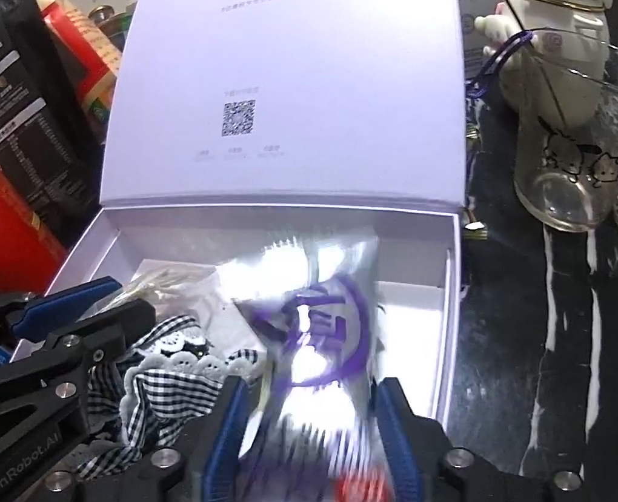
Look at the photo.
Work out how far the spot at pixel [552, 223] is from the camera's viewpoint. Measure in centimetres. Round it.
20
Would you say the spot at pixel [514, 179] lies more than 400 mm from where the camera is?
No
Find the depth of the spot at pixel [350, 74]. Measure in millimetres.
164
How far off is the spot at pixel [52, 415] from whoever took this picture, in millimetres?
77
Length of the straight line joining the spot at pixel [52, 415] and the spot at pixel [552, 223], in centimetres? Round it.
26
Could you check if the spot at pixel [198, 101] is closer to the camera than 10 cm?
No
